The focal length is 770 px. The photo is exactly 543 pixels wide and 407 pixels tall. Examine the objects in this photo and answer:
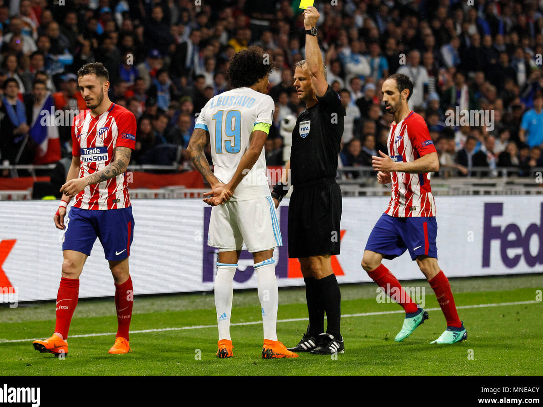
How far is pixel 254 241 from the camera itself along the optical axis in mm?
5536

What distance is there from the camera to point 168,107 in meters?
12.4

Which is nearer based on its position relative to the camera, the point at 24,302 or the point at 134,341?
the point at 134,341

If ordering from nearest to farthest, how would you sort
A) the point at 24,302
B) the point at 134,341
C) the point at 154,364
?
the point at 154,364
the point at 134,341
the point at 24,302

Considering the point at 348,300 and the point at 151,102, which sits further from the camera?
the point at 151,102

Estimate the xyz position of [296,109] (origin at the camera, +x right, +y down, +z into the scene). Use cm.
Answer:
(44, -162, 1325)

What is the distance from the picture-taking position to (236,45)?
14.0 m

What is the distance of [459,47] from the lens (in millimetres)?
17162

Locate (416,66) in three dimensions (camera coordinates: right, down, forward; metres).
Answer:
(2.85, -2.68, 15.08)

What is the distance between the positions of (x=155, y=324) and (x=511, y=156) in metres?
8.45

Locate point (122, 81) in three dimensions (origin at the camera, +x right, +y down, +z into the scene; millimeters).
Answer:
(-2309, -1878, 11866)

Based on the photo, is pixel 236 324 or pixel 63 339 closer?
pixel 63 339

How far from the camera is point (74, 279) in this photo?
572cm

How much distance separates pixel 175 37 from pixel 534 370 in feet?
31.8

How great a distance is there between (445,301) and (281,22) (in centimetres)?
956

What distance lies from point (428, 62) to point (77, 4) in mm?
7260

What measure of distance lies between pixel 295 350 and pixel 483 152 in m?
8.44

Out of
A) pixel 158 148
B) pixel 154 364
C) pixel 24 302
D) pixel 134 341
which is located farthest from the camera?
pixel 158 148

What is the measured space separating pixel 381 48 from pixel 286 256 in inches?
309

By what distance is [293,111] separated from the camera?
1307cm

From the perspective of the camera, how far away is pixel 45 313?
8.22m

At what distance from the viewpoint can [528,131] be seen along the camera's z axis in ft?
49.7
